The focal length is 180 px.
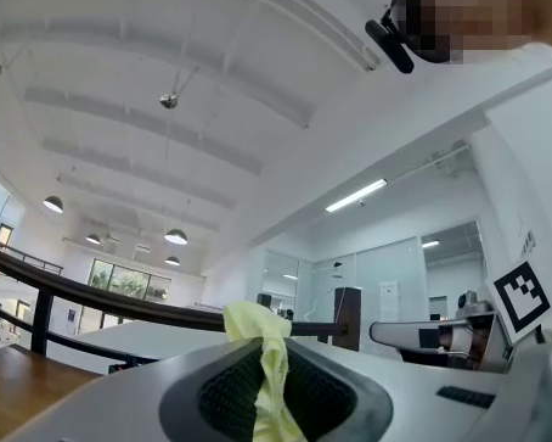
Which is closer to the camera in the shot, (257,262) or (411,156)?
(411,156)

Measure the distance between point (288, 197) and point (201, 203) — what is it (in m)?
3.152

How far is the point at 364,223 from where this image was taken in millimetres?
3635

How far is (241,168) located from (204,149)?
809mm

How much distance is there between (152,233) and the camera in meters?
5.714

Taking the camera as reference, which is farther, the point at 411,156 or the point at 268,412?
the point at 411,156

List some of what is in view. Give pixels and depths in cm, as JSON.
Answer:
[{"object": "cloth", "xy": [274, 376], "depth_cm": 7.9}]

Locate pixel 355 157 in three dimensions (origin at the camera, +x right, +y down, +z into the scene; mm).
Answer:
(725, -595, 1607)

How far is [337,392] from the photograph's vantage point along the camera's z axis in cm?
5.5

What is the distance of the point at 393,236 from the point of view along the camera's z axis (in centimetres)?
301.4

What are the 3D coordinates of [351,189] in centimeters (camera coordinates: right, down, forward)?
(74.5, -32.4, 175.1)

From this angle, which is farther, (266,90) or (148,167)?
(148,167)

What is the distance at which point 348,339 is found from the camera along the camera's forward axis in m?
1.092

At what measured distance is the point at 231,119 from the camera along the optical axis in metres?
2.936

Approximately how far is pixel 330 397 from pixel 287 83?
3072 millimetres

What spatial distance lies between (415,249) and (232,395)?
3500 millimetres

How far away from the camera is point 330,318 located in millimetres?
3493

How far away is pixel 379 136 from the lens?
55.54 inches
